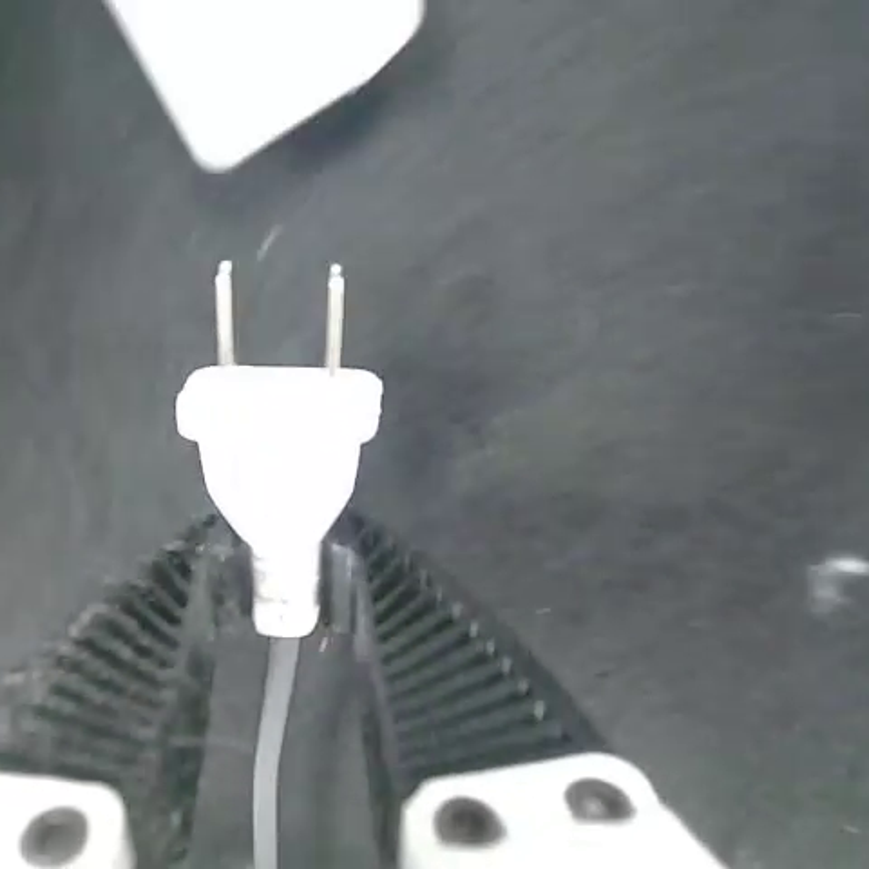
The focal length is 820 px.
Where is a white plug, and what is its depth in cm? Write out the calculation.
Pixel: (281, 433)
Edges: (176, 412), (356, 468)
Apparent span = sqrt((356 - 176)^2 + (468 - 412)^2) = 189 px
True span ≈ 2.5 cm
Distance from the camera = focal length * true span / apparent span = 820 * 2.5 / 189 = 10.8 cm
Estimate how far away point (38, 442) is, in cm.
14.6
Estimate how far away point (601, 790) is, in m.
0.07
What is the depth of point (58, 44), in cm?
12.1
